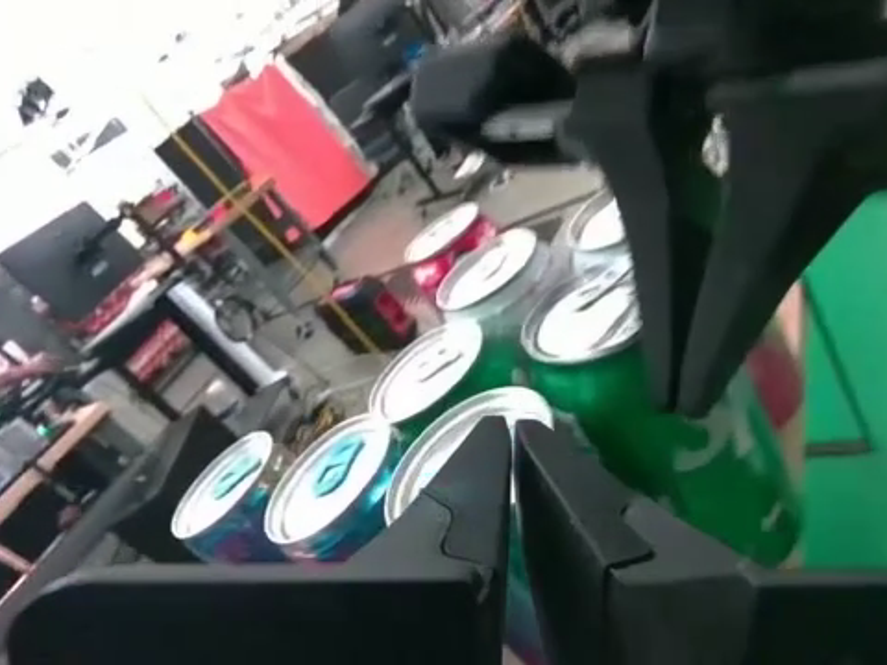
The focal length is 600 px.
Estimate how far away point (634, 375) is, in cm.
17.4
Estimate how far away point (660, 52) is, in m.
0.134
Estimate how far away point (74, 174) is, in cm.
426.0
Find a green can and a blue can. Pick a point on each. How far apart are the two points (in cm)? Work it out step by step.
Green can: at (703, 462), depth ≈ 18.8 cm
Blue can: at (326, 518), depth ≈ 17.1 cm
Gap across the image ≈ 11.6 cm
Depth gap = 18.8 - 17.1 = 1.7 cm
Total distance = √(gap across the image² + depth gap²) = √(11.6² + 1.7²) = 11.7 cm
